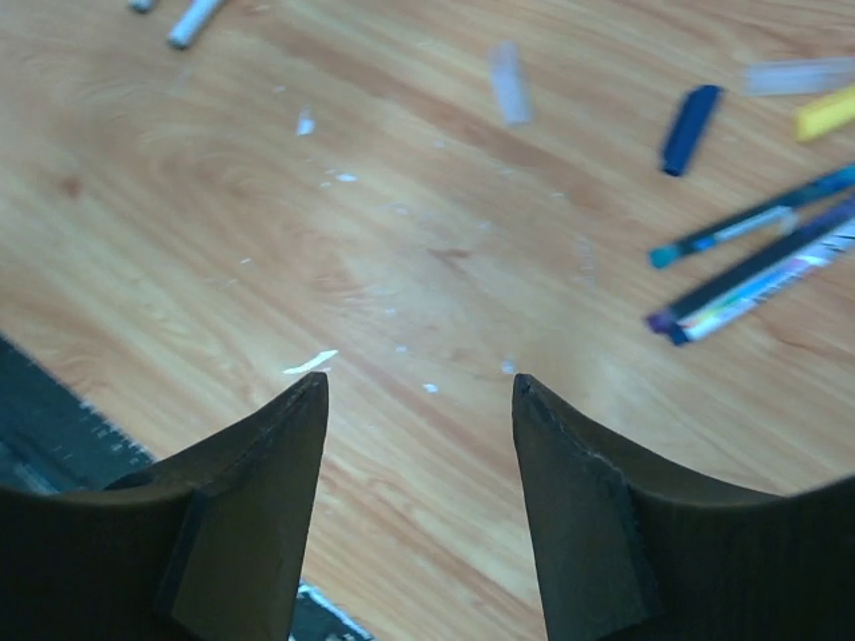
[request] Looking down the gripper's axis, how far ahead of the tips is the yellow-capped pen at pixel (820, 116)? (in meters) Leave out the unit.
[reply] 0.131
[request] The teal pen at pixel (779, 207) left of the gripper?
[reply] No.
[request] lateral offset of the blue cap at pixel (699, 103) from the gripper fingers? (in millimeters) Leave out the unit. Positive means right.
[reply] 133
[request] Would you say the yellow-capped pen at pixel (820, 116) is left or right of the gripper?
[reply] right
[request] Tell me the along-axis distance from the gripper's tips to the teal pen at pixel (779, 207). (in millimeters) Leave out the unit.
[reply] 105
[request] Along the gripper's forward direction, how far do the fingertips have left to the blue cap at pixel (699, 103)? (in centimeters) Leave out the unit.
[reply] 14.6
